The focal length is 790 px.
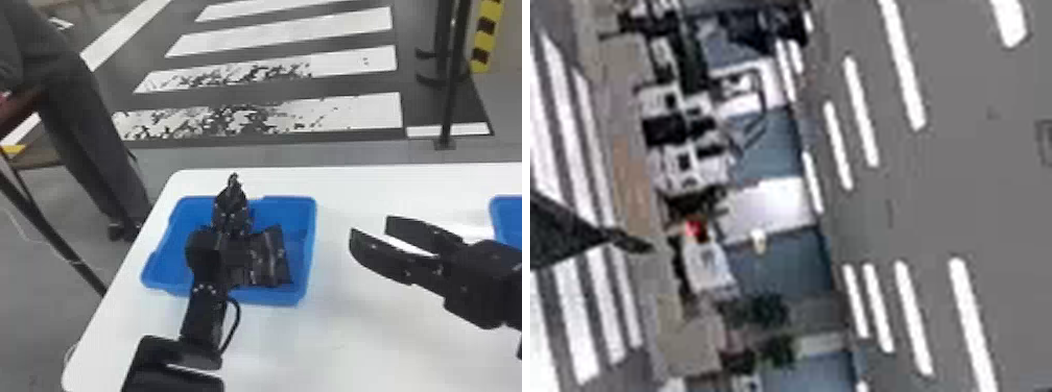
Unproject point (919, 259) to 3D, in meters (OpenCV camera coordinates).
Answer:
(1.192, 0.604, 7.625)

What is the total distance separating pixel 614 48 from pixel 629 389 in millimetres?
3204

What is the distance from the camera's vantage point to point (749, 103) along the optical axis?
1125.1cm

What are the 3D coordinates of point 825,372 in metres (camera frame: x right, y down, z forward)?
(0.462, 2.530, 11.380)

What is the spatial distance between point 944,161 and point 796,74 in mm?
5948

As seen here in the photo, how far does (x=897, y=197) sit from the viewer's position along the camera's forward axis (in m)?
7.940

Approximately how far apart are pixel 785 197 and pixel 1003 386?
20.261ft

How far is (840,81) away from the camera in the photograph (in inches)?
368.78

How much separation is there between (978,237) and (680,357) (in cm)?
256.0

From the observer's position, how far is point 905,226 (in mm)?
7875

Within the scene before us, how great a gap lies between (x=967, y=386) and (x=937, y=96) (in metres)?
2.684

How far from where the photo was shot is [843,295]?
11601 mm

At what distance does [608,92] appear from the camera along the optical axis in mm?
6682

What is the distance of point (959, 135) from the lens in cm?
555.2

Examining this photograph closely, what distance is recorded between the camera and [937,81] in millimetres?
5749

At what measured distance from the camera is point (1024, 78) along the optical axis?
14.125 feet

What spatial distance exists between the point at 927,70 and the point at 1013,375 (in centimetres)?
226.4

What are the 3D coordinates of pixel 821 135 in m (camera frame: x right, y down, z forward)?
(0.407, -0.858, 11.420)
